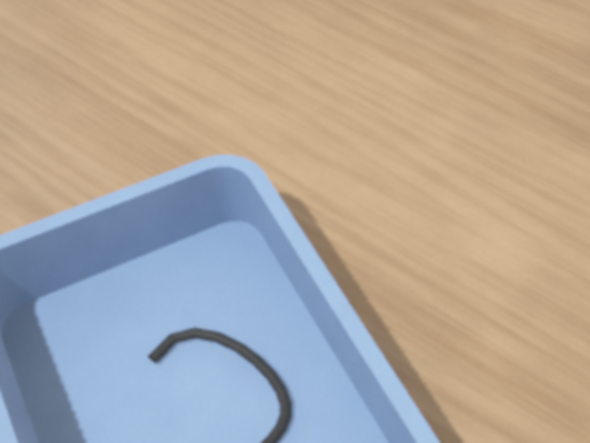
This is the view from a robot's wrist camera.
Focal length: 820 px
(1) How far into the scene is the tray seen at (x=184, y=425), counting from the camera?
Solution: 262 mm
(2) What's the spatial distance between the tray seen at (x=184, y=425) and the spot at pixel (x=90, y=392)?
Solution: 34 mm
(3) Estimate the camera's range to the spot at pixel (x=270, y=143).
Solution: 341 mm
(4) What depth does the camera see the spot at pixel (x=386, y=270) at?
Solution: 296 mm
